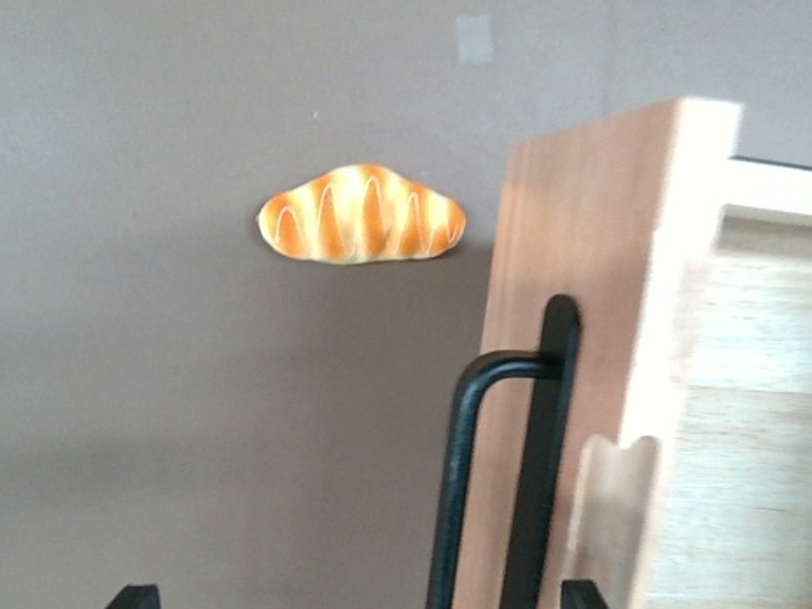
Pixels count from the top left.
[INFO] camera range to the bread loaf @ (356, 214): 426 millimeters
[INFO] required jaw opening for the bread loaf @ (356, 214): 62 millimeters
